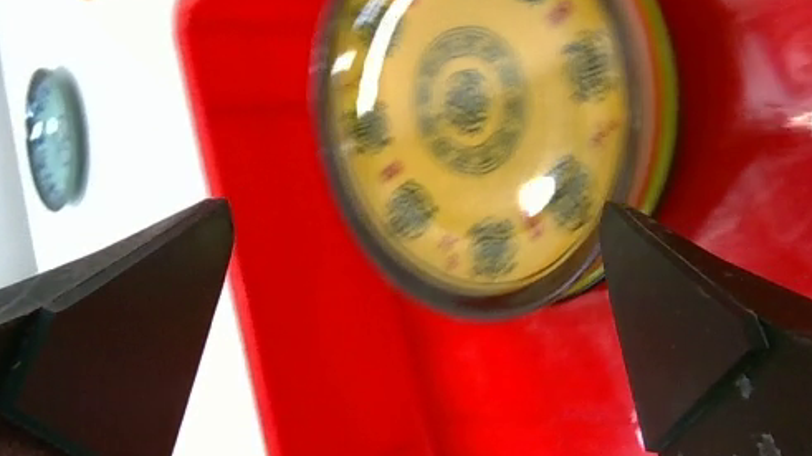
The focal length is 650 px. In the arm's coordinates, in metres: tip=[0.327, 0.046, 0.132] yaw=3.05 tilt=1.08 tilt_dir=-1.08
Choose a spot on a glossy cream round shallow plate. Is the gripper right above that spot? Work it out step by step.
Glossy cream round shallow plate: pixel (483, 71)
Going straight down, the gripper lands at: (575, 190)
Offset right in the picture ≈ -0.035 m
Offset up in the picture ≈ 0.036 m
Picture right, in the arm's axes = (cos(yaw), sin(yaw)) = (cos(3.05), sin(3.05)) = (-0.996, 0.091)
Picture up, in the arm's axes = (-sin(yaw), cos(yaw)) = (-0.091, -0.996)
Move = offset right × picture right + offset up × picture up = -0.035 × (-0.996, 0.091) + 0.036 × (-0.091, -0.996) = (0.032, -0.039) m
Goal = tip + move = (0.327, 0.046) + (0.032, -0.039) = (0.359, 0.007) m
Distance to move = √(0.032² + (-0.039)²) = 0.050 m
Lined up (within 0.02 m)? 0.050 ≥ 0.02, so no
